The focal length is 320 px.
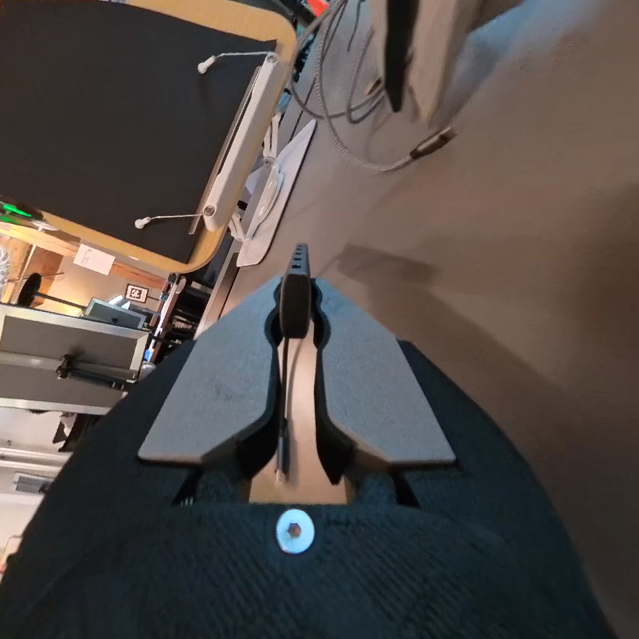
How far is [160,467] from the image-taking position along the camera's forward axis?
2.43 inches

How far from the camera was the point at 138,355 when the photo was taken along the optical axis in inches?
30.42

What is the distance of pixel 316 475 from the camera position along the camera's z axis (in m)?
0.19

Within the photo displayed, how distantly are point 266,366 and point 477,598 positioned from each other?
2.30 inches

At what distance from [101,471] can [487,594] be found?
2.64 inches

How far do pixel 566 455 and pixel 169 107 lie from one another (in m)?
0.47

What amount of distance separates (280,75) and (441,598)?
456mm

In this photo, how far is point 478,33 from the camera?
0.656 feet

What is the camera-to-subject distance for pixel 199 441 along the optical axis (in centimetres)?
6.6

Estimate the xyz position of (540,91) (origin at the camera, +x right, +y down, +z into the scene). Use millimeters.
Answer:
(98, -103, 147)

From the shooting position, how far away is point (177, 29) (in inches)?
14.66

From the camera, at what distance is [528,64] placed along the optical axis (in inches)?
6.22

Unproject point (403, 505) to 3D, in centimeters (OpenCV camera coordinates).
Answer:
(1.6, 3.6, 6.4)

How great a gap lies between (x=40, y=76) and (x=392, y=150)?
0.50 m

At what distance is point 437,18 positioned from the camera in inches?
5.55

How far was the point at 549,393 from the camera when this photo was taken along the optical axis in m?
0.11

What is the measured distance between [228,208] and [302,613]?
365 mm

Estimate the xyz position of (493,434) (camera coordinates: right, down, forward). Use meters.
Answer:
(0.037, 0.025, 0.072)
